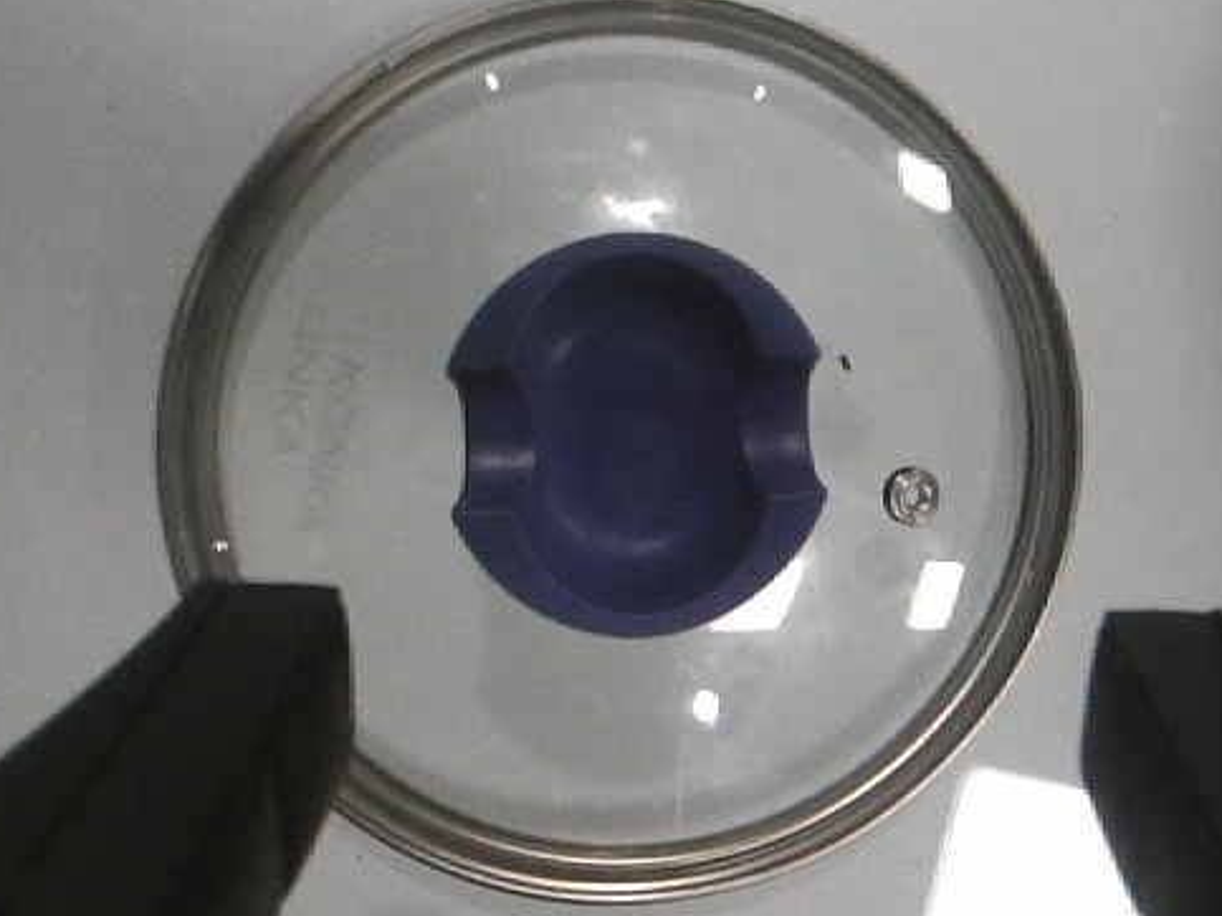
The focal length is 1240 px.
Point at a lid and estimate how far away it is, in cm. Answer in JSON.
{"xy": [618, 337], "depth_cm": 18.9}
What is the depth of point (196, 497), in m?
0.234
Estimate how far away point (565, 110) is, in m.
0.243
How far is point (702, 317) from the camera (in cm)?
18.9
